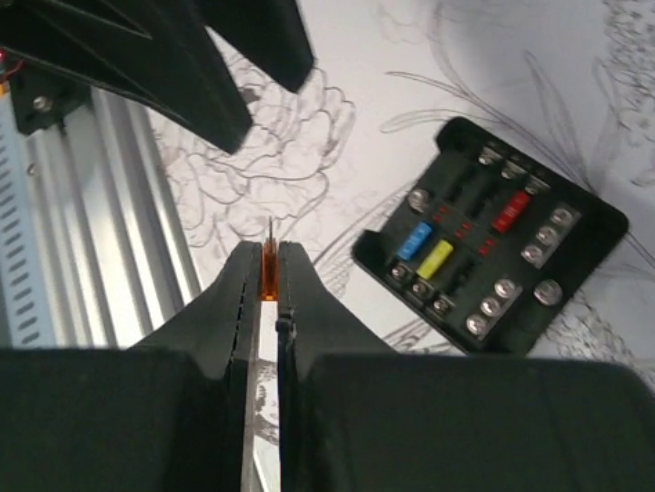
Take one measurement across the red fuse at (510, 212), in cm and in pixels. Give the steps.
Real span ≈ 2.0 cm
Endpoints: (497, 231), (525, 194)
Span in the image = √((525 - 497)² + (231 - 194)²) = 46 px
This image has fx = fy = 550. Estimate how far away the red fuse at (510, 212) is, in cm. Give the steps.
Depth = focal length × real span / span in the image = 550 × 2.0 / 46 = 23.9 cm
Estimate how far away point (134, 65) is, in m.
0.141
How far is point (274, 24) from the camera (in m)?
0.152
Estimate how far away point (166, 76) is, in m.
0.137
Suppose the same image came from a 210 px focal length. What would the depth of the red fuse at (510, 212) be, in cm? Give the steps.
Depth = focal length × real span / span in the image = 210 × 2.0 / 46 = 9.1 cm
